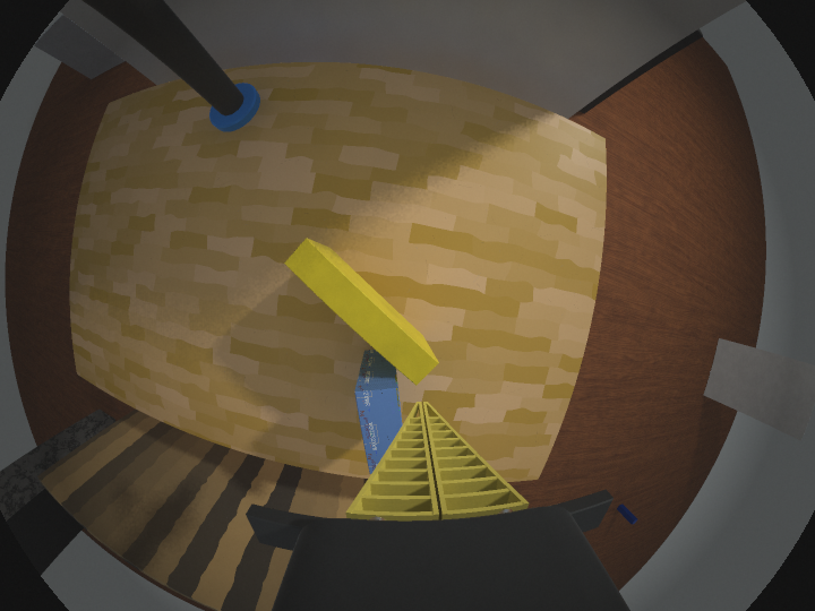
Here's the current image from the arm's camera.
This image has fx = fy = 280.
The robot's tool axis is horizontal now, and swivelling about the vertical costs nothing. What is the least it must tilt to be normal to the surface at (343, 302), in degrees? 90°
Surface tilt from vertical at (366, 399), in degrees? 90°
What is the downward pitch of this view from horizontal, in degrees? 82°
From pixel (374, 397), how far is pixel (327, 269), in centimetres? 12.7 cm
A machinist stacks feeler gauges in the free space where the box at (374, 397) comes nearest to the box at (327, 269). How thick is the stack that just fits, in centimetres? 0.8 cm
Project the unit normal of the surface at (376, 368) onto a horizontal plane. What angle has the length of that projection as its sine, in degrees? 90°
